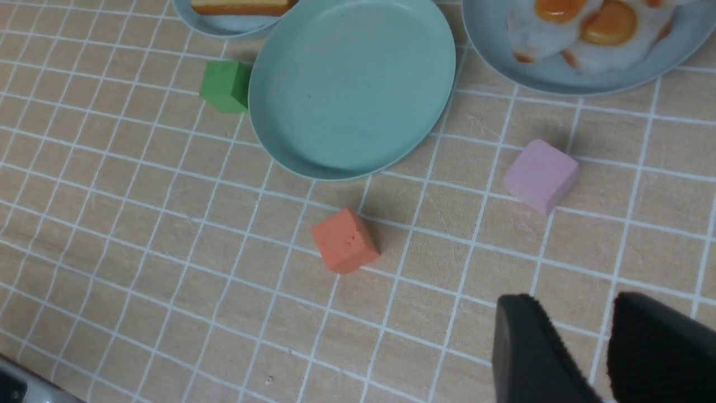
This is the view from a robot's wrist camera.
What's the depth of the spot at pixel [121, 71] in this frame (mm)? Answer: Measured from the camera, the spot at pixel [121, 71] is 550 mm away.
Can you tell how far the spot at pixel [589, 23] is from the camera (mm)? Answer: The range from the camera to the spot at pixel [589, 23] is 380 mm.
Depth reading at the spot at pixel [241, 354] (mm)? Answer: The spot at pixel [241, 354] sits 416 mm from the camera.
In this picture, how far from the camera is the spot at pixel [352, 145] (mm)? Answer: Measured from the camera, the spot at pixel [352, 145] is 431 mm away.
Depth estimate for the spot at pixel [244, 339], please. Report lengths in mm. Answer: Seen from the camera, the spot at pixel [244, 339] lies at a depth of 418 mm.
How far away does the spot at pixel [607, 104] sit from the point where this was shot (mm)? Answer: The spot at pixel [607, 104] has a depth from the camera of 372 mm.
